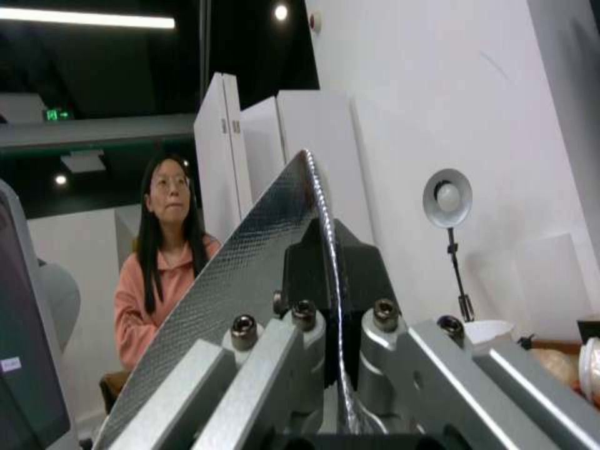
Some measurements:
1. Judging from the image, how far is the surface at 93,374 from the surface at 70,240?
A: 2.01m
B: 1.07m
B
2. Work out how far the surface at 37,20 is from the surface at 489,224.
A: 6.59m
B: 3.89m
B
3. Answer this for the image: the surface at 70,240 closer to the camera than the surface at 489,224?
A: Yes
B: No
B
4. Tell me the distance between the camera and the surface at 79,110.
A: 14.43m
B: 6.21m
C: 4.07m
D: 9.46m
C
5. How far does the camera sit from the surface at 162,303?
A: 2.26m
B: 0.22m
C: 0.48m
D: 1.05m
D
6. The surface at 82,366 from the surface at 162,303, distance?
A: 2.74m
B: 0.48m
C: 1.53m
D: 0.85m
A
